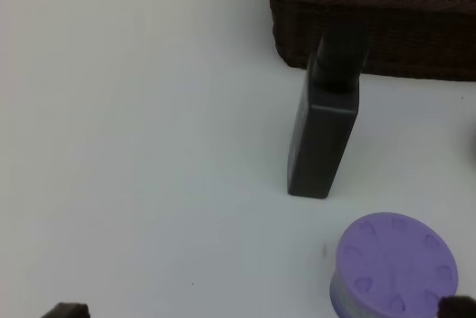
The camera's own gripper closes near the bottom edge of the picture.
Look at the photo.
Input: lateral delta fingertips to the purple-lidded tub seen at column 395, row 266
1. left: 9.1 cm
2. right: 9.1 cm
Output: 2
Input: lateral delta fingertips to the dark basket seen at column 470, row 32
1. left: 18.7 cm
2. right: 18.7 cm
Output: 2
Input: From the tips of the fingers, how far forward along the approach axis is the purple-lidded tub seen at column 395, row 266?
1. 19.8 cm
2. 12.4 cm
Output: 1
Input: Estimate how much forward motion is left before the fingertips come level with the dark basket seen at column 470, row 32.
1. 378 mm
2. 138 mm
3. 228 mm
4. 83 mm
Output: 1
